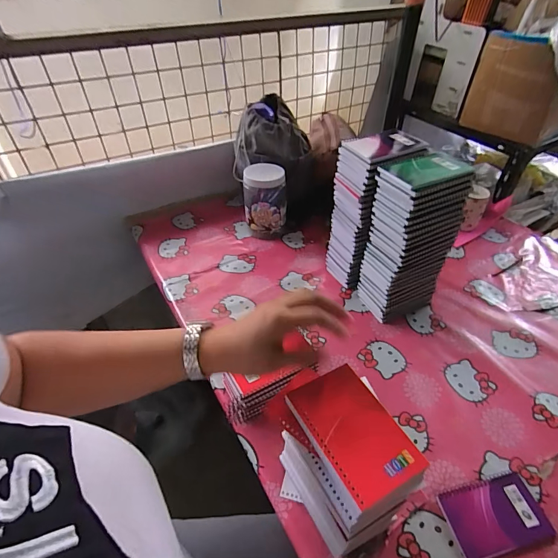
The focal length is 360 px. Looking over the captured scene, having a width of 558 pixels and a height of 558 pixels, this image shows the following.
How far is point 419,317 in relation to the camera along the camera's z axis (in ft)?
2.33

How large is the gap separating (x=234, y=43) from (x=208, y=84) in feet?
0.36

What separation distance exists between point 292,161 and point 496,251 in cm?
54.7

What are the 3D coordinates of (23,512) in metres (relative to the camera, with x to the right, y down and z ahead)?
(-0.130, 0.120, 0.182)

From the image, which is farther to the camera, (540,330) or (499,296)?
(499,296)

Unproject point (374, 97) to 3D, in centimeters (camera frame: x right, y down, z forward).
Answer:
(31.4, -58.4, 122.9)

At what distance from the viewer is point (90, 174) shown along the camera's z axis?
913mm

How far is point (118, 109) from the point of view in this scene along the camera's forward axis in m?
0.88

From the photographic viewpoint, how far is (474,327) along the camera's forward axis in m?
0.69

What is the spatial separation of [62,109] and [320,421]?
845mm

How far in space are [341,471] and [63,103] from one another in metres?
0.89

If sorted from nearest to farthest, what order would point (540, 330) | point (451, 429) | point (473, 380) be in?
point (451, 429) < point (473, 380) < point (540, 330)

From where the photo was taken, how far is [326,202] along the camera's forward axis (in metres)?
0.99

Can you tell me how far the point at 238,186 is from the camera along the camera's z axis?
108.6 centimetres

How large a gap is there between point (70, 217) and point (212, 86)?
0.47 m

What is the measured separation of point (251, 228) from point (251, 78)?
0.40 meters

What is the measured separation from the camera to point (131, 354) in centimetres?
36.6

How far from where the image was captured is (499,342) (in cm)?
66.2

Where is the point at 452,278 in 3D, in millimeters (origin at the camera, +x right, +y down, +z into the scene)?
(389, 1, 796)

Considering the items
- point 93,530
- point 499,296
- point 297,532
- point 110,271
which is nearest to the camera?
point 93,530

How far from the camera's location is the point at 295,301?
36.5cm

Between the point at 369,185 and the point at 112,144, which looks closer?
the point at 369,185

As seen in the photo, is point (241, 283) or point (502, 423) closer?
point (502, 423)
